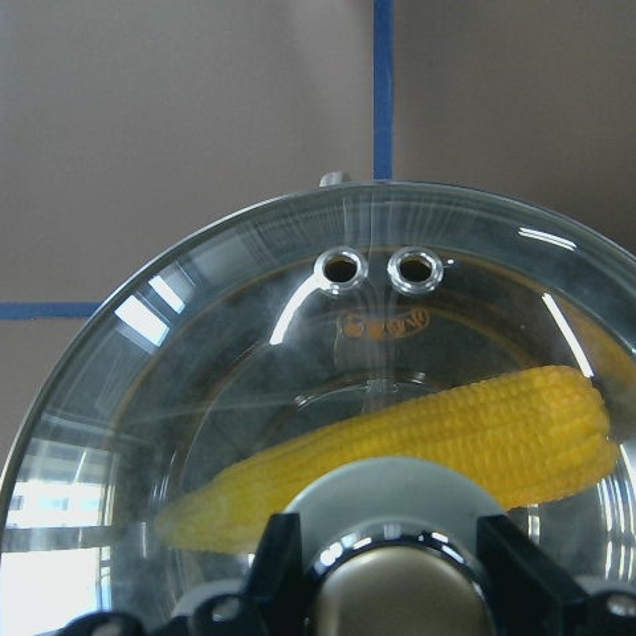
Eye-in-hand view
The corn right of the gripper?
yes

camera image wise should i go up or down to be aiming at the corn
up

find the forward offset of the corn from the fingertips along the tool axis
6.2 centimetres

